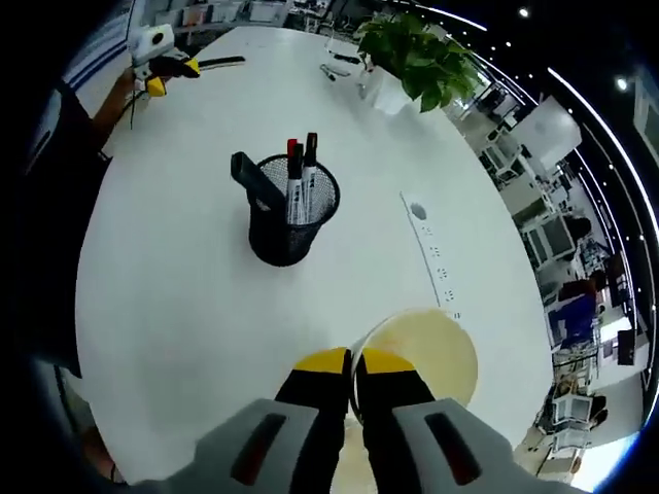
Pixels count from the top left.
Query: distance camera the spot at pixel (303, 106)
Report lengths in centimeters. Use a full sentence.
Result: Relative to the camera, the spot at pixel (303, 106) sits at a depth of 41.6 centimeters.
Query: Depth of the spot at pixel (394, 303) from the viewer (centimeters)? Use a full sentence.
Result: Along the camera's viewing axis, the spot at pixel (394, 303) is 29.9 centimeters out.
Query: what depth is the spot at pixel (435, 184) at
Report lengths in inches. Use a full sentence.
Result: The estimated depth of the spot at pixel (435, 184) from the camera is 19.0 inches.
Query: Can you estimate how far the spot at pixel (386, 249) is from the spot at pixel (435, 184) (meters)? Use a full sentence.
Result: The Euclidean distance from the spot at pixel (435, 184) to the spot at pixel (386, 249) measures 0.268 meters.
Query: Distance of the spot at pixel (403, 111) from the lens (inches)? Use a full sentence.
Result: The spot at pixel (403, 111) is at a depth of 25.0 inches.
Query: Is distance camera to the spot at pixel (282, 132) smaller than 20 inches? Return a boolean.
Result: True
